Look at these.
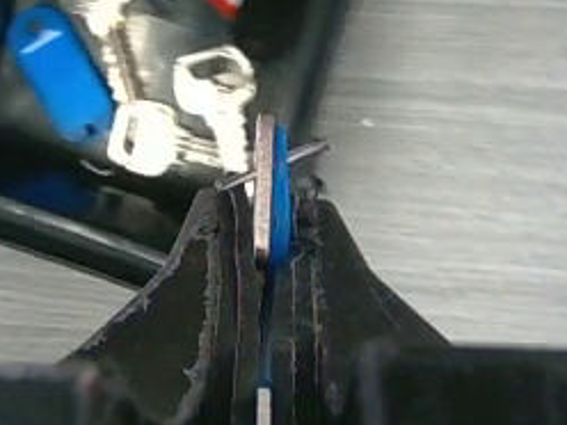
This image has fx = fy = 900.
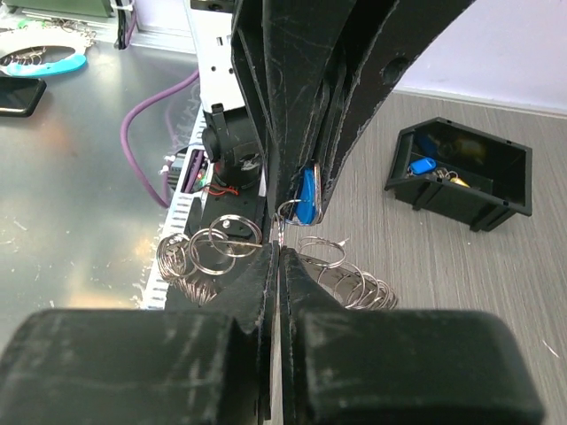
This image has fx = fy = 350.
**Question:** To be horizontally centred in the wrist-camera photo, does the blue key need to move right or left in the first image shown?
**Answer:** Right.

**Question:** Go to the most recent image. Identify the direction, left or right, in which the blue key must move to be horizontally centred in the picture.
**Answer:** Left.

